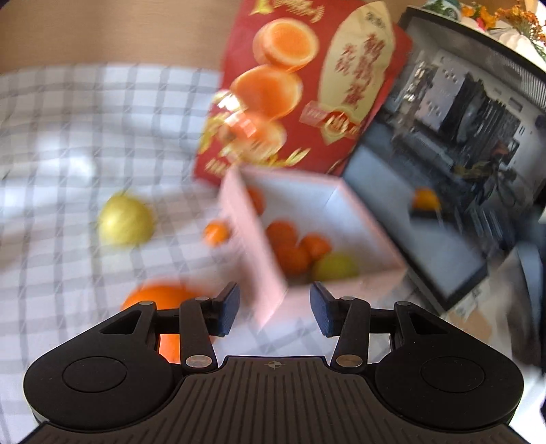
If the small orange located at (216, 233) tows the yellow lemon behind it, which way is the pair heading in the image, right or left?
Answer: right
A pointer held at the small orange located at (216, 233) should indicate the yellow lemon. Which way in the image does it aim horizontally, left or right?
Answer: left
